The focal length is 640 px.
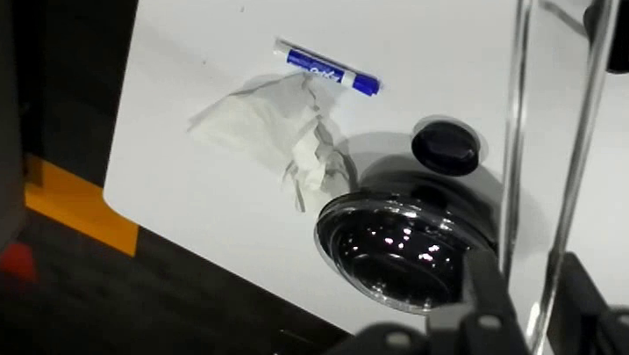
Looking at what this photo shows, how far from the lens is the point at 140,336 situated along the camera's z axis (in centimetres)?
440.5

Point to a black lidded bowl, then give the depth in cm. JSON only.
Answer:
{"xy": [405, 249], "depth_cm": 74.7}

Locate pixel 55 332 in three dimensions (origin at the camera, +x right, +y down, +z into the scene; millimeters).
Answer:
(-1926, 1176, 5086)

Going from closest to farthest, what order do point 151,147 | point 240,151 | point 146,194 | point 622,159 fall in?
1. point 622,159
2. point 240,151
3. point 151,147
4. point 146,194

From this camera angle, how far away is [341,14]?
25.68 inches

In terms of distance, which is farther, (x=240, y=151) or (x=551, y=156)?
(x=240, y=151)

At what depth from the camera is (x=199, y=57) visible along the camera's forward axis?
794 mm

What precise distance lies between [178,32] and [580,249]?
55.8 centimetres

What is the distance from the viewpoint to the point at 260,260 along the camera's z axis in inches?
46.74

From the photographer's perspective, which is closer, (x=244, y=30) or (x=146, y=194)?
(x=244, y=30)

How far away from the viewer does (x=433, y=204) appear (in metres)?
0.735

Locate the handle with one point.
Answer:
(598, 47)

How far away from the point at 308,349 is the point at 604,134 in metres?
3.050

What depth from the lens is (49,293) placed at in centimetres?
434.8

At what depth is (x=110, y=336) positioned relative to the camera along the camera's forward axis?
465.7 centimetres

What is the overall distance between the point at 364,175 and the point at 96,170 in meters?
1.999

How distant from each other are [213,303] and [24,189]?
112.2 cm

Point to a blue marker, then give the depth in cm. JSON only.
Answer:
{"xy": [332, 72], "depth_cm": 71.0}

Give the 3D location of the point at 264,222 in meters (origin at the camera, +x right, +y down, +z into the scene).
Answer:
(-0.079, 0.075, 1.069)

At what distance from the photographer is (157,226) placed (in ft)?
4.035
